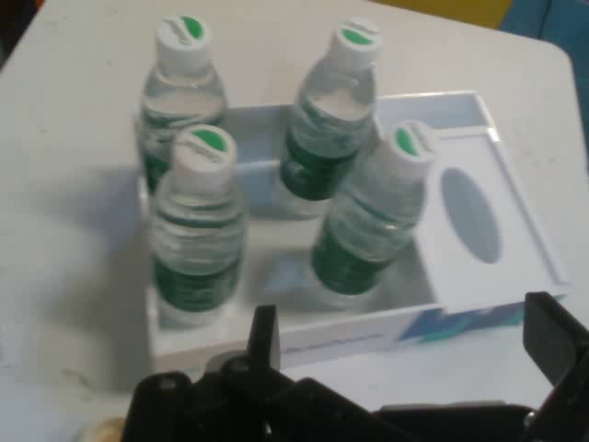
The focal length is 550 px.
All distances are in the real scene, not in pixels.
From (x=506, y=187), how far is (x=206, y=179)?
0.920 ft

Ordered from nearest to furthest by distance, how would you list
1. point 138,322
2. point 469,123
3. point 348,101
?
point 348,101 → point 138,322 → point 469,123

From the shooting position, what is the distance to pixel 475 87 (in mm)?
633

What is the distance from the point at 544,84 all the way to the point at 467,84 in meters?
0.100

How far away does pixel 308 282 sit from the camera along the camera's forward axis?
46.3cm

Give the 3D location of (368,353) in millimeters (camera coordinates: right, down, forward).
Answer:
(59, 106, 445)

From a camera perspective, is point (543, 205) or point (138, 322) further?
point (543, 205)

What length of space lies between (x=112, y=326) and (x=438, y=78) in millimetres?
436

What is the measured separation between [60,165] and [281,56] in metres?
0.258

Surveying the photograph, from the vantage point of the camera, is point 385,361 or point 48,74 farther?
point 48,74

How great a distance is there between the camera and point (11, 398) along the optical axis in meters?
0.383

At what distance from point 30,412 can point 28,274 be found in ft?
0.342

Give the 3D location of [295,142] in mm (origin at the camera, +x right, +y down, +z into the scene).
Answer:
(1, -59, 421)

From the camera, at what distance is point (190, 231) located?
1.034 feet

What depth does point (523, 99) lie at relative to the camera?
2.086 feet

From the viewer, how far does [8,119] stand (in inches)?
19.79

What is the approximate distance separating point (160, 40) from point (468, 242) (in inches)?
10.57

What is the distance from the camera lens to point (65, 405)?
0.387 meters

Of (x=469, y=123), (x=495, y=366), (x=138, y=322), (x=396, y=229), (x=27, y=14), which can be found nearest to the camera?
(x=396, y=229)

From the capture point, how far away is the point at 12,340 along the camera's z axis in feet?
1.323

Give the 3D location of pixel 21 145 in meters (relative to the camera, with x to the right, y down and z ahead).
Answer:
(-0.239, -0.066, 0.491)

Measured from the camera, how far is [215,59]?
588 mm

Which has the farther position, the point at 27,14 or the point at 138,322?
the point at 27,14
